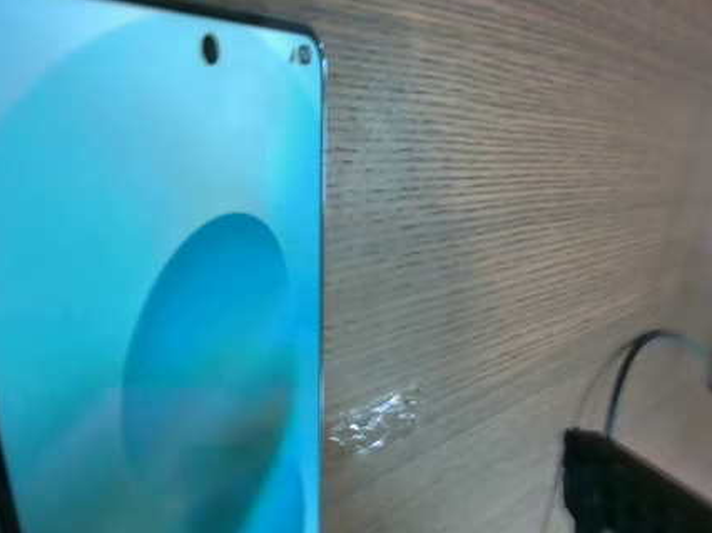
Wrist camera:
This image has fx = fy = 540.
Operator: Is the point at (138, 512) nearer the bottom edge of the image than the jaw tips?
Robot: yes
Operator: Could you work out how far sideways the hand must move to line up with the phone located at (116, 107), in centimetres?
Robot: left 3.1
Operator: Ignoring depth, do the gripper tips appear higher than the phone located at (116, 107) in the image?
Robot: no
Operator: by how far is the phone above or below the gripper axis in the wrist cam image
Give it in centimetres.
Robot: up 6.0
